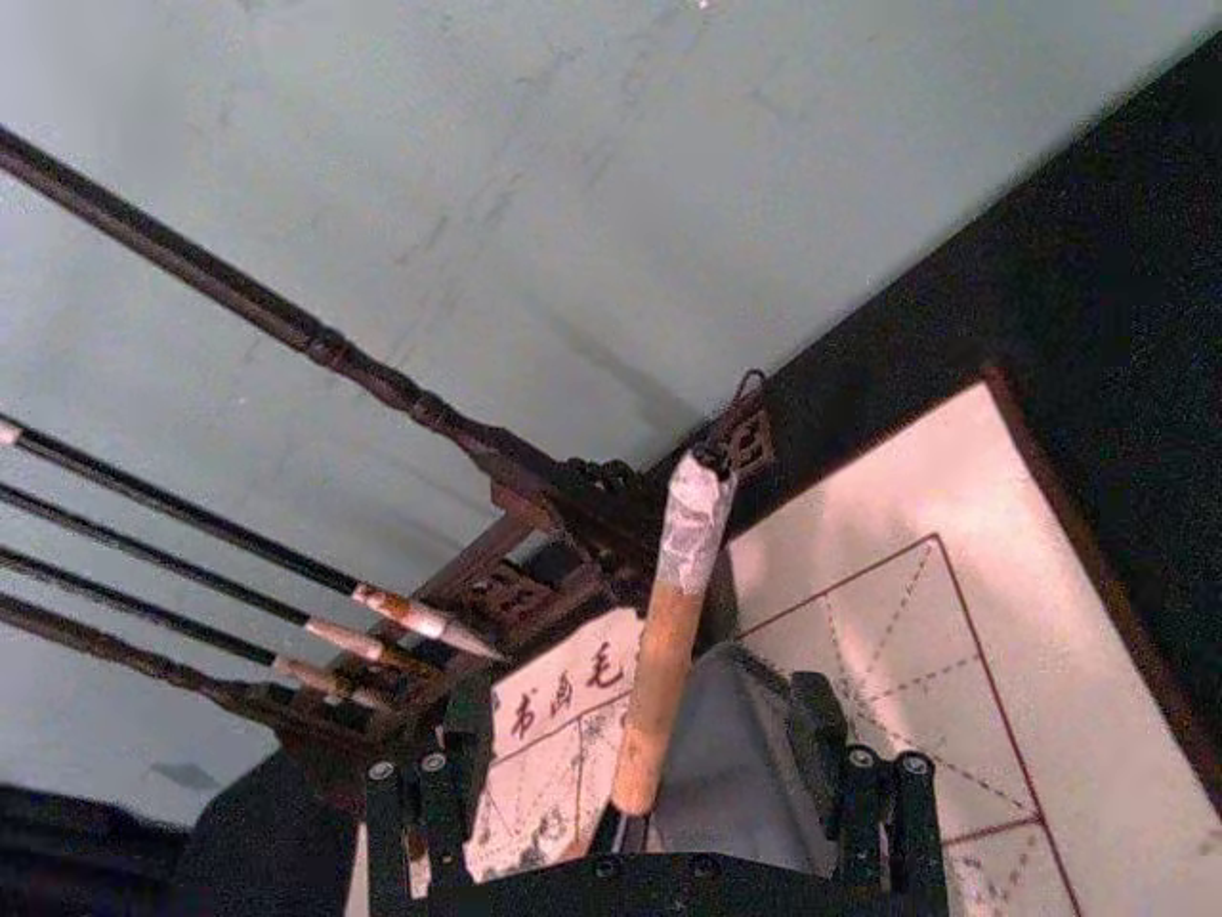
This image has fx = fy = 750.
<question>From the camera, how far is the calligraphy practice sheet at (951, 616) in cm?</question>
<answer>around 25.3 cm</answer>
